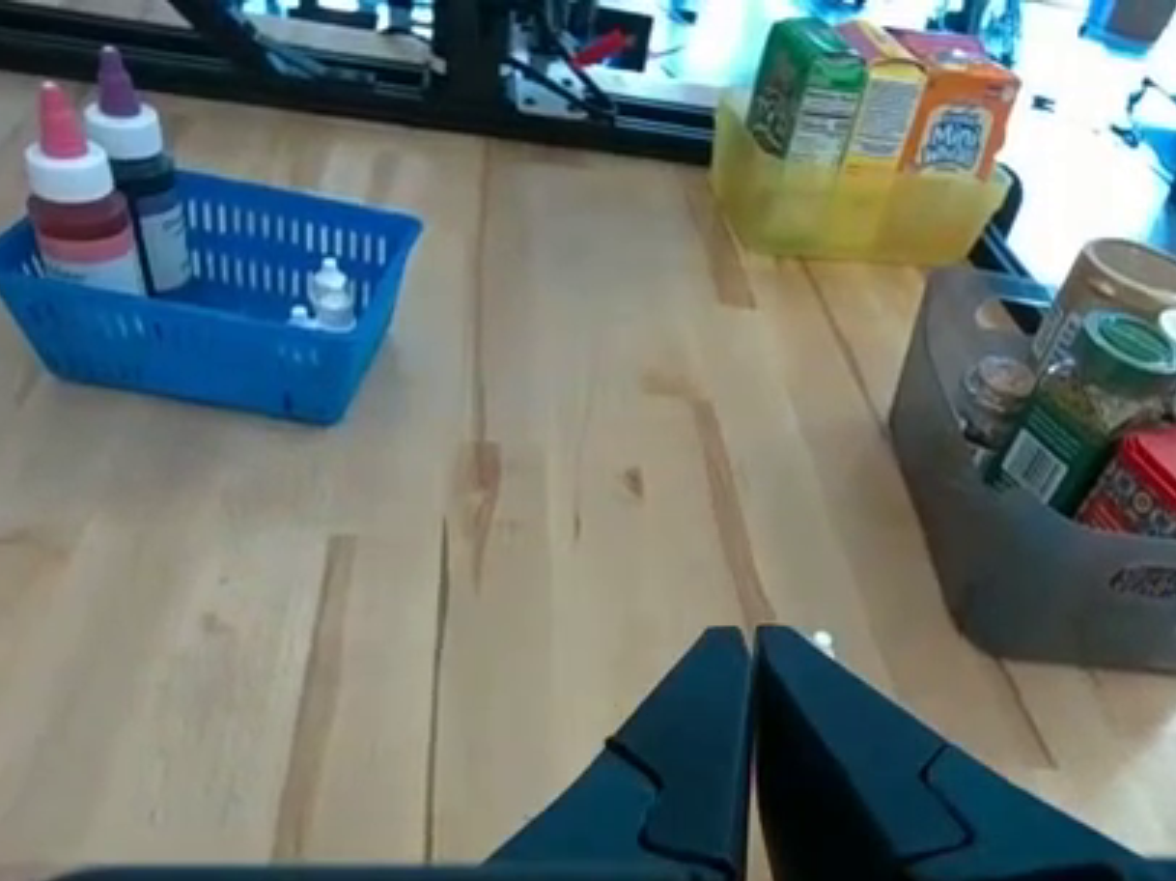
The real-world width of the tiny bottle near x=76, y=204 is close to 3.4 cm.
